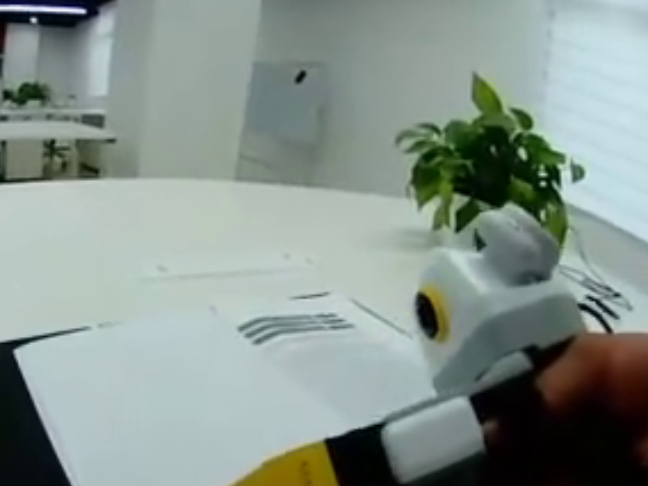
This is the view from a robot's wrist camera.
Question: Depth of the spot at (x=21, y=350) from the viewer? Tell me briefly.
Answer: I'd estimate 12.2 inches.

Question: Compute the depth of the spot at (x=414, y=19) in camera coordinates. Tell me briefly.
Answer: 112.0 inches from the camera.

Question: Compute the depth of the spot at (x=258, y=208) in camera coordinates. Tell me briefly.
Answer: That's 38.7 inches.

Question: What's the distance to the spot at (x=361, y=147) from the camera position? Tell me briefly.
Answer: I'd estimate 124.2 inches.

Question: Does the camera see the spot at (x=19, y=211) from a shorter distance than the spot at (x=546, y=76)?
Answer: yes

Question: what depth is the spot at (x=147, y=325) at
Tell me briefly.
Answer: Depth: 15.6 inches.

